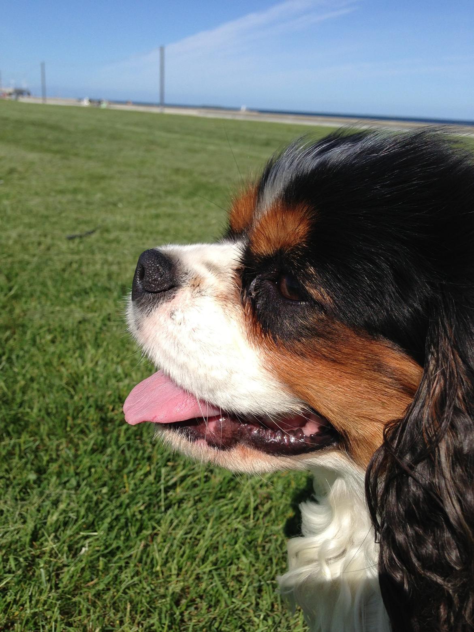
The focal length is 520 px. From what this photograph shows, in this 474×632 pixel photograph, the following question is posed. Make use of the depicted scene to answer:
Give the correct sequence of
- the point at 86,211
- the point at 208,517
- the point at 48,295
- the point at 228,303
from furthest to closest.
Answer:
1. the point at 86,211
2. the point at 48,295
3. the point at 208,517
4. the point at 228,303

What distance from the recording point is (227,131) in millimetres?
22484

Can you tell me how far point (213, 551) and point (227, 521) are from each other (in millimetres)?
162

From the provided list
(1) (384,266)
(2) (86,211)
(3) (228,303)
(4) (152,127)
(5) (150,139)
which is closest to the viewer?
(1) (384,266)

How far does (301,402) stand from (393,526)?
435 millimetres

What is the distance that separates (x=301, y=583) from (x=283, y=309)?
1009mm

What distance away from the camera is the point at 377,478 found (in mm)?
1456

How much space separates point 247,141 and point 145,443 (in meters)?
17.6

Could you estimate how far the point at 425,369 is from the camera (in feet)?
4.54

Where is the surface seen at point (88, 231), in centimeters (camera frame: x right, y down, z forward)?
(-168, -95, 583)

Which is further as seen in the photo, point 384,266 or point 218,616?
point 218,616

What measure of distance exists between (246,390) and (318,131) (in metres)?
1.89

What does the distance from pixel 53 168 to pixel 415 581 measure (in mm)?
9967

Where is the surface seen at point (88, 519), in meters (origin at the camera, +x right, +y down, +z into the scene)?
(-0.59, 0.81, 2.06)

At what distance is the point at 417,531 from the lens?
1354 millimetres

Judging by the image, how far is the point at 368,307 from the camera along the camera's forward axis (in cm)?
147

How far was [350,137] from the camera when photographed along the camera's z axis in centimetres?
200

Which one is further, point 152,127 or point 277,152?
point 152,127

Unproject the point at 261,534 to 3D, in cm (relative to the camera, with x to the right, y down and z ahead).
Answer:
(10, 93, 218)

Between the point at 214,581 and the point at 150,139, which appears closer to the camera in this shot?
the point at 214,581

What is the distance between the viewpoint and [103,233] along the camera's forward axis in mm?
5898

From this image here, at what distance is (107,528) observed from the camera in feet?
6.72

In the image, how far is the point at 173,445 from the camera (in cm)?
183
